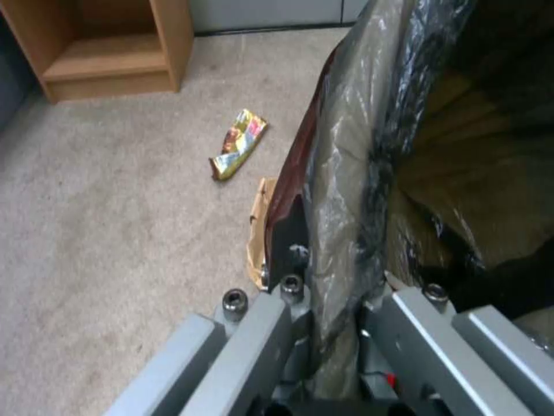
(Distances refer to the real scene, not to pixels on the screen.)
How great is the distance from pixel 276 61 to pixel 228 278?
645 millimetres

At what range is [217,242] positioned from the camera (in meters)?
0.553

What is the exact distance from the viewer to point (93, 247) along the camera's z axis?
562mm

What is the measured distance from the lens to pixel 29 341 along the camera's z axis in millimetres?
462

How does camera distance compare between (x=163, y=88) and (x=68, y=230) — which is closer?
(x=68, y=230)

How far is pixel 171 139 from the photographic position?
2.422 ft

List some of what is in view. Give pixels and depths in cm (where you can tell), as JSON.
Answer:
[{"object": "colourful snack wrapper", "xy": [239, 145], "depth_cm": 68.2}, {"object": "brown cardboard scrap", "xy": [258, 231]}]

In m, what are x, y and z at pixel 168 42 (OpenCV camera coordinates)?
(-0.314, -0.371, 0.815)

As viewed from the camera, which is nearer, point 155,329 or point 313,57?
point 155,329

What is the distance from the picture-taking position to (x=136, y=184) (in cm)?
65.3

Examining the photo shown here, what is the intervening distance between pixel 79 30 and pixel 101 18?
0.263 ft

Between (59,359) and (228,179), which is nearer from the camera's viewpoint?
(59,359)

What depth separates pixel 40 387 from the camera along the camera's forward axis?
1.387ft

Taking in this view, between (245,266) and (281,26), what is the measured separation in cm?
81.7

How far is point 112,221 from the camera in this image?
1.956 ft

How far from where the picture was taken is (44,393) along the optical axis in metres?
0.418

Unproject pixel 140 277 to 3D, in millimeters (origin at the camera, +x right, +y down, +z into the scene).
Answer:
(-250, 88, 518)

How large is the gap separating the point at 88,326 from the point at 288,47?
860 mm
